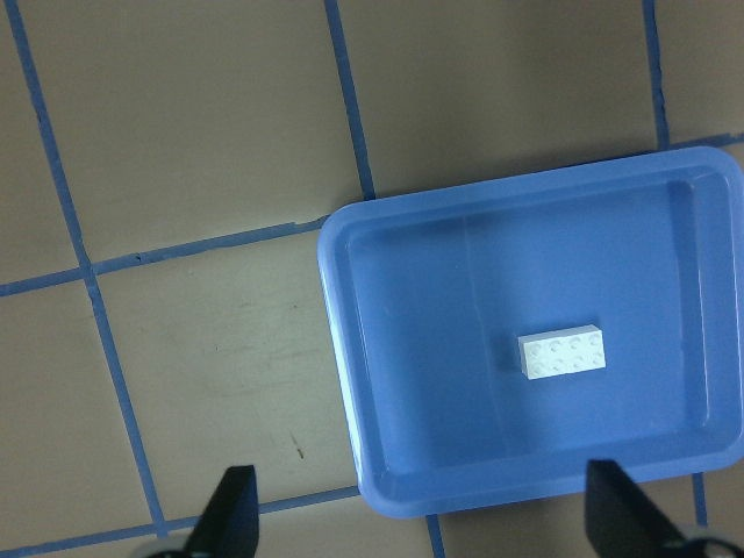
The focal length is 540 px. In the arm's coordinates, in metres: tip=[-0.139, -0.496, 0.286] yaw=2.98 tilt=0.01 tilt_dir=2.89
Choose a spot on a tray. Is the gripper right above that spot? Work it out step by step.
Tray: at (349, 385)
Going straight down, the gripper lands at: (388, 309)
Gap right in the picture ≈ -0.033 m
Gap up in the picture ≈ -0.058 m
Picture right, in the arm's axes = (cos(yaw), sin(yaw)) = (cos(2.98), sin(2.98)) = (-0.987, 0.161)
Picture up, in the arm's axes = (-sin(yaw), cos(yaw)) = (-0.161, -0.987)
Move = gap right × picture right + gap up × picture up = -0.033 × (-0.987, 0.161) + (-0.058) × (-0.161, -0.987) = (0.042, 0.052) m
Goal = tip + move = (-0.139, -0.496) + (0.042, 0.052) = (-0.097, -0.444) m
Length of the move = √(0.042² + 0.052²) = 0.067 m
Lined up (within 0.02 m)? 0.067 ≥ 0.02, so no
